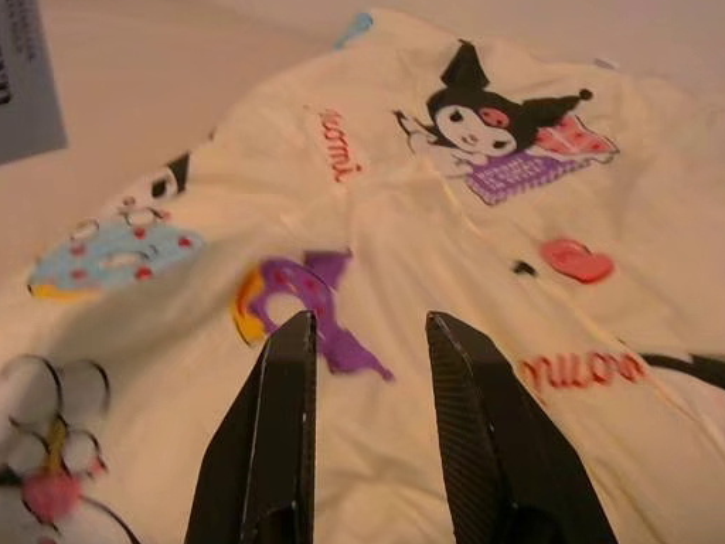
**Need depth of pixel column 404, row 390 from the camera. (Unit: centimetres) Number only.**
39.5

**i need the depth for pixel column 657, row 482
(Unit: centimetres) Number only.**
37.3

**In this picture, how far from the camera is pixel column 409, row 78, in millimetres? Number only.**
738

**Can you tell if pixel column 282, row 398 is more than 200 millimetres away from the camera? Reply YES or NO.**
NO.

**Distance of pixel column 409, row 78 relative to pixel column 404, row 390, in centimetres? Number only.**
47.4

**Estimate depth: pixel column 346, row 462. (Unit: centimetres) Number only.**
36.1

